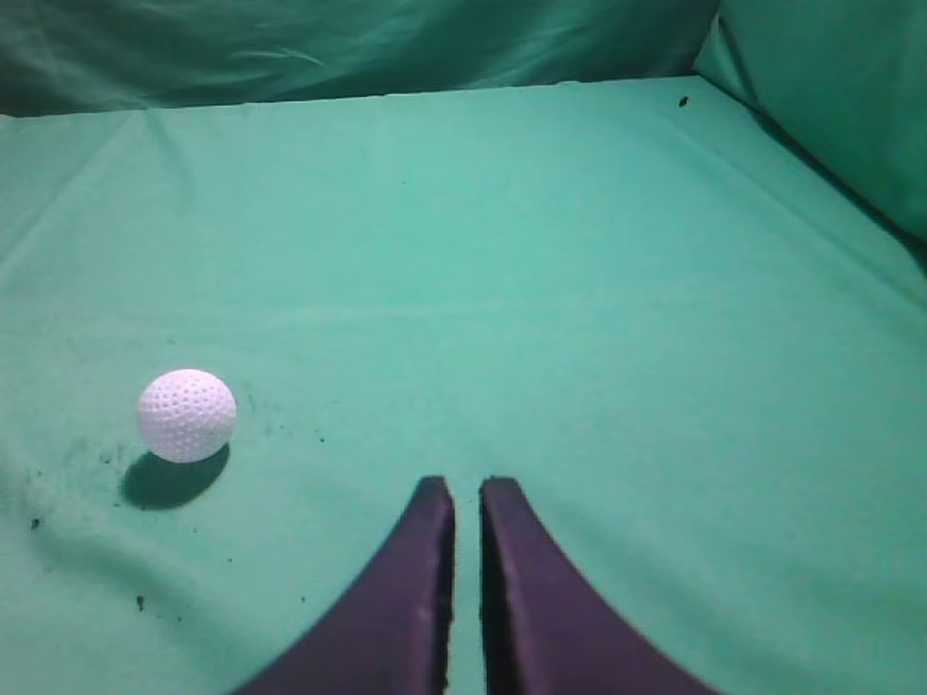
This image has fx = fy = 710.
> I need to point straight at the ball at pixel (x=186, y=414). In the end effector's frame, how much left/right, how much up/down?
4.3 in left / 3.3 in down
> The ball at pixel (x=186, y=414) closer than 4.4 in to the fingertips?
no
